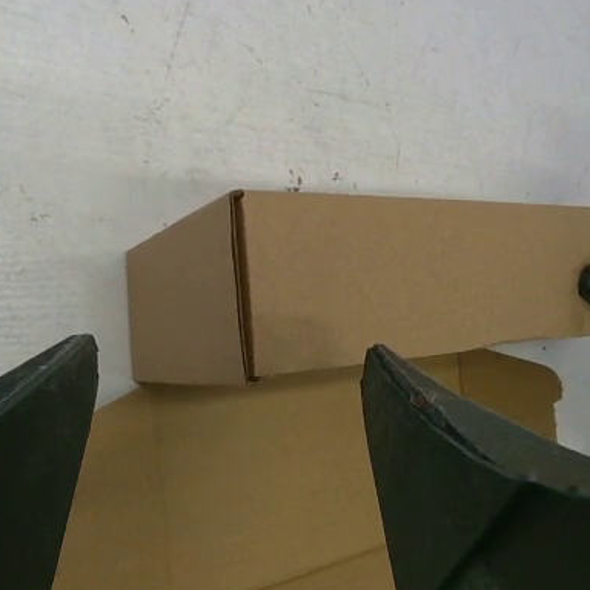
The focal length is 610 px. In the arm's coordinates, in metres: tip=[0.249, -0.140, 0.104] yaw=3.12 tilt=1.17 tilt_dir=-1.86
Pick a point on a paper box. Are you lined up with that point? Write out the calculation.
Paper box: pixel (225, 515)
Where the gripper would land if it went straight down: (108, 371)
Offset right in the image ≈ 0.051 m
Offset up in the image ≈ -0.055 m
Image right, in the arm's axes = (cos(yaw), sin(yaw)) = (cos(3.12), sin(3.12)) = (-1.000, 0.022)
Image up, in the arm's axes = (-sin(yaw), cos(yaw)) = (-0.022, -1.000)
Move = offset right × image right + offset up × image up = 0.051 × (-1.000, 0.022) + (-0.055) × (-0.022, -1.000) = (-0.050, 0.056) m
Target = tip + move = (0.249, -0.140) + (-0.050, 0.056) = (0.199, -0.084) m
Distance to move = √((-0.050)² + 0.056²) = 0.075 m
Lined up (within 0.02 m)? 0.075 ≥ 0.02, so no
